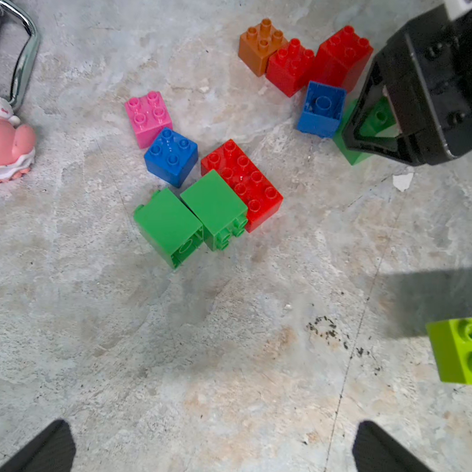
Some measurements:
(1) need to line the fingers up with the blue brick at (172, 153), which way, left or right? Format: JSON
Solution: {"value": "left"}
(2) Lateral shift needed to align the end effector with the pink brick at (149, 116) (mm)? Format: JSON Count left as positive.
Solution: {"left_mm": 52}
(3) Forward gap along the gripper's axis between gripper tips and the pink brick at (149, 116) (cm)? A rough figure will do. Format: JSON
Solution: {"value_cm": 21}
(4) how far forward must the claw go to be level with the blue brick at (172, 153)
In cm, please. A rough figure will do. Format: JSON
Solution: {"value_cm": 18}
